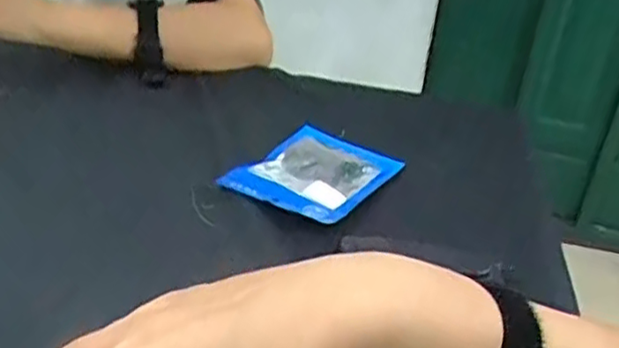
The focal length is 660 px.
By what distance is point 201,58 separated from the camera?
2.490 ft

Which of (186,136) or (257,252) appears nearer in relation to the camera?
(257,252)

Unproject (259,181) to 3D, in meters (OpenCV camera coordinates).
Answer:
(-0.038, 0.006, 0.502)

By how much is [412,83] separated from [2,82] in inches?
64.13

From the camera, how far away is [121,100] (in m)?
0.613

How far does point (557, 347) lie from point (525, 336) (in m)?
0.016

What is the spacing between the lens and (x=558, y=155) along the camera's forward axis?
172.2 centimetres

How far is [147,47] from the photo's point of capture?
665mm

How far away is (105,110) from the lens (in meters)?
0.599

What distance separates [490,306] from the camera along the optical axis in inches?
10.50

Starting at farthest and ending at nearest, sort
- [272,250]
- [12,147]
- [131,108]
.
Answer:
[131,108] > [12,147] > [272,250]

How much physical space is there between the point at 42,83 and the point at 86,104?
0.207ft

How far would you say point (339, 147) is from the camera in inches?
22.94

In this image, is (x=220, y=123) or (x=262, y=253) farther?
(x=220, y=123)

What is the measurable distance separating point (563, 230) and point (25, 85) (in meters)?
1.734

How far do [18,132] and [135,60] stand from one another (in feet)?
0.469

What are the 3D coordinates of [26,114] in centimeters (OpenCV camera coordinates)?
(-25.3, -5.3, 59.0)

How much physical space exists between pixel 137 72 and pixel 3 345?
1.163 feet

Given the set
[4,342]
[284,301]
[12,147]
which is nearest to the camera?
[284,301]

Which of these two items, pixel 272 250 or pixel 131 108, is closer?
pixel 272 250

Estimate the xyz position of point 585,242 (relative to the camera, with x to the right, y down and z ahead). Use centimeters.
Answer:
(81.2, 20.1, 195.0)

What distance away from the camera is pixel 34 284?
398 mm

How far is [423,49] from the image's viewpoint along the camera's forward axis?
190.4 centimetres
